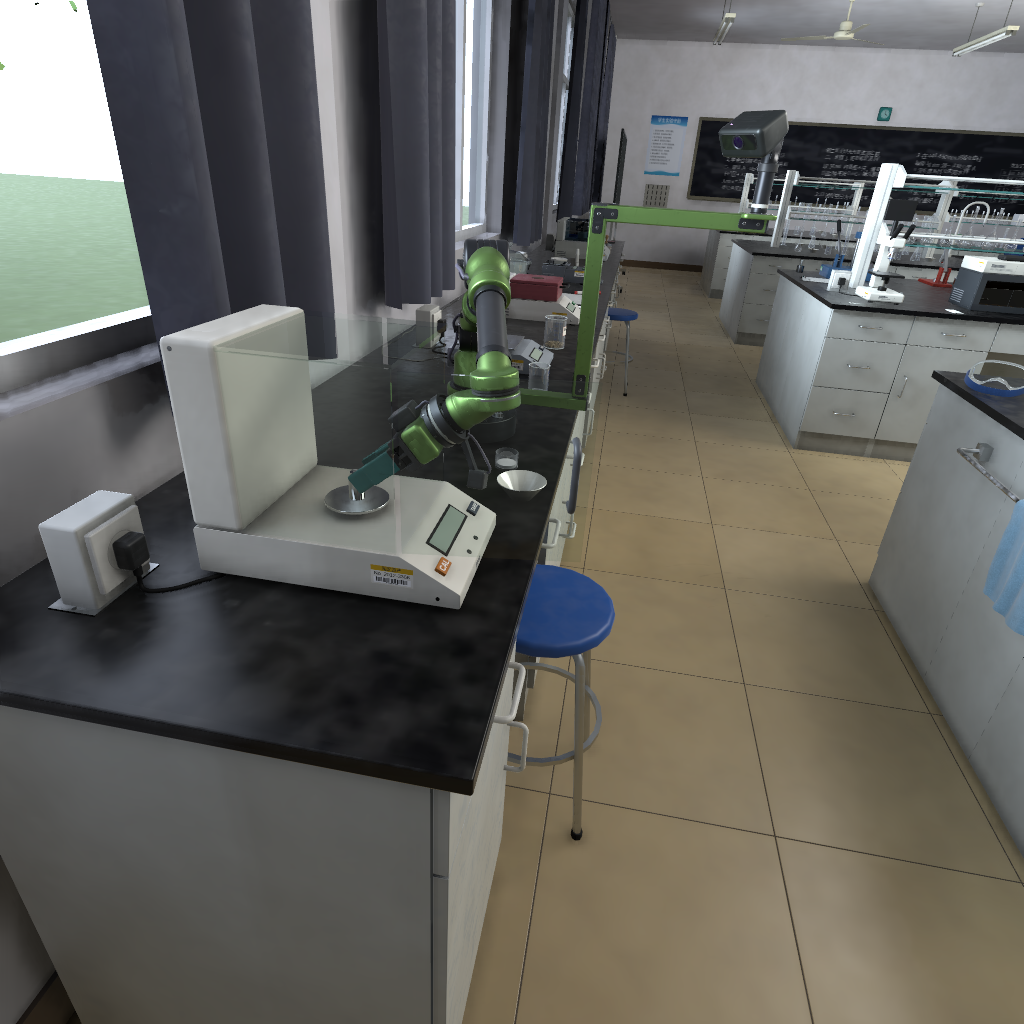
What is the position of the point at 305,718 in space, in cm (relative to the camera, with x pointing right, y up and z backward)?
(-21.1, -21.1, -66.5)

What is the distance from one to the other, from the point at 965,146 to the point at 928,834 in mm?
11687

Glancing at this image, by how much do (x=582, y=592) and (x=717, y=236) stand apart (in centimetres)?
843.3

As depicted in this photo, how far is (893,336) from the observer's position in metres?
3.382

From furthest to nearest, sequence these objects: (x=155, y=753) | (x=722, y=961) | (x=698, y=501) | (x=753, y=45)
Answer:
(x=753, y=45), (x=698, y=501), (x=722, y=961), (x=155, y=753)

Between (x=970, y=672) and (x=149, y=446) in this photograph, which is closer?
(x=149, y=446)

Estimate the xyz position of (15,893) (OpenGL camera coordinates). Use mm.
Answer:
(-748, -574, -978)

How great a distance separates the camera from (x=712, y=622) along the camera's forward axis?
2.225m

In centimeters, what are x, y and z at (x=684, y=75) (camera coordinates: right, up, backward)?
(262.0, 663.0, -986.1)

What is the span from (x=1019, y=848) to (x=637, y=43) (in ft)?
37.492

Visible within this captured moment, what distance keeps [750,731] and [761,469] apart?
6.507ft

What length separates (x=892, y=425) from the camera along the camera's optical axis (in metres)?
3.583

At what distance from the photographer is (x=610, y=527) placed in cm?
278.9

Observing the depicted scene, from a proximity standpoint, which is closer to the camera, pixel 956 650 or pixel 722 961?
pixel 722 961

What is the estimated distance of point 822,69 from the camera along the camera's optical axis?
9.538 meters

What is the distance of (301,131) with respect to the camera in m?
1.189

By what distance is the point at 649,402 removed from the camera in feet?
14.416

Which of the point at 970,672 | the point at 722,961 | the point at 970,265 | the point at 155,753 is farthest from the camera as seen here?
the point at 970,265

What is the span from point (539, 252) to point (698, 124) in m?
7.273

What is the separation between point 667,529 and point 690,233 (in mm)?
9571

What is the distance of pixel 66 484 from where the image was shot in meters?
0.971

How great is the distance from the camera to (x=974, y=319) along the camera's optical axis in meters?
3.260

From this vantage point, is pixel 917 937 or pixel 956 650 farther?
pixel 956 650
